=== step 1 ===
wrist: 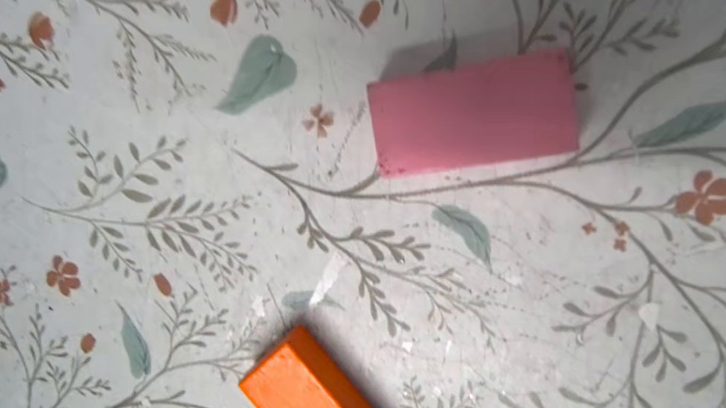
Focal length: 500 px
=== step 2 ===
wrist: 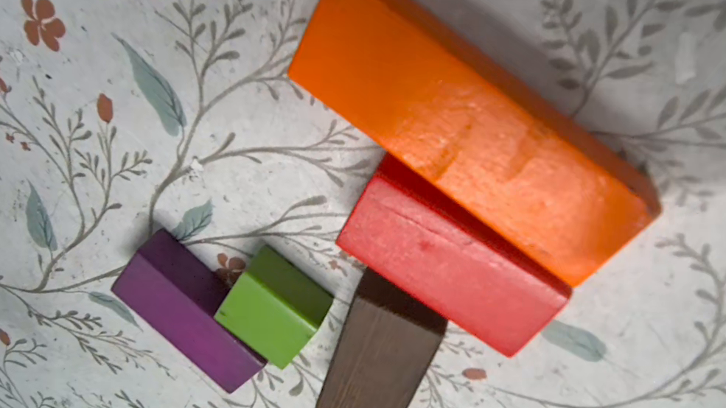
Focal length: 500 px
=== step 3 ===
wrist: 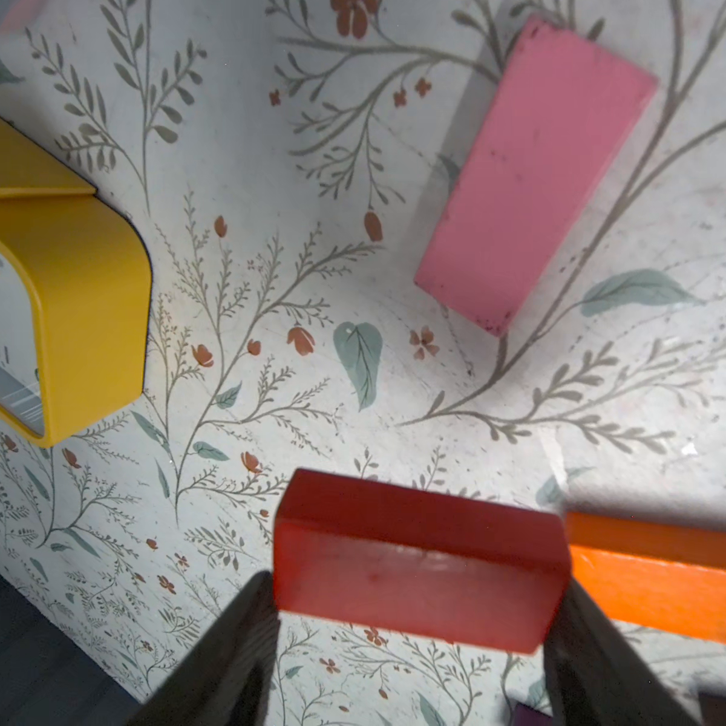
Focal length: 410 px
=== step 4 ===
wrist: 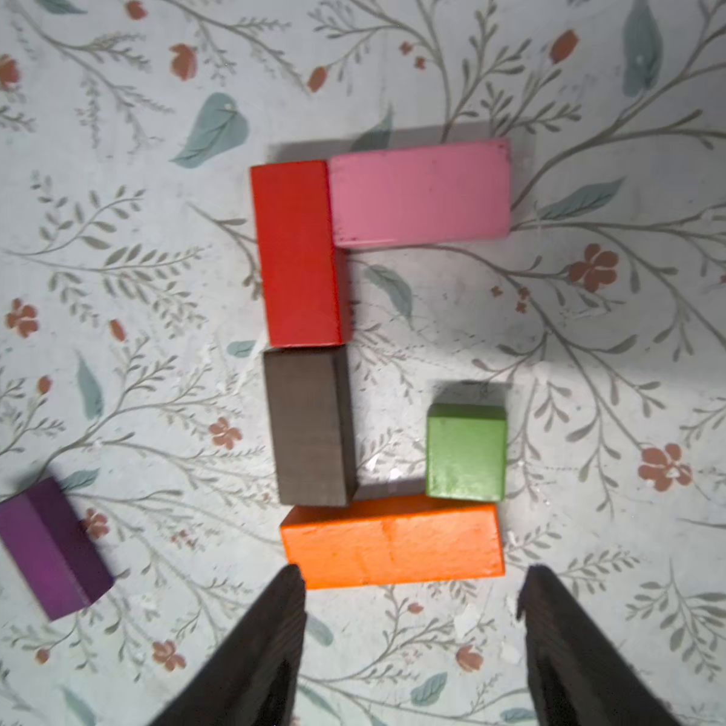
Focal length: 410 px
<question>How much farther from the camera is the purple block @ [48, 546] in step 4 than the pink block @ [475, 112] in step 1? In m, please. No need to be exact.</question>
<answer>0.04 m.</answer>
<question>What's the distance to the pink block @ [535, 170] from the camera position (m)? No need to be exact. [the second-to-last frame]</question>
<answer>0.09 m.</answer>
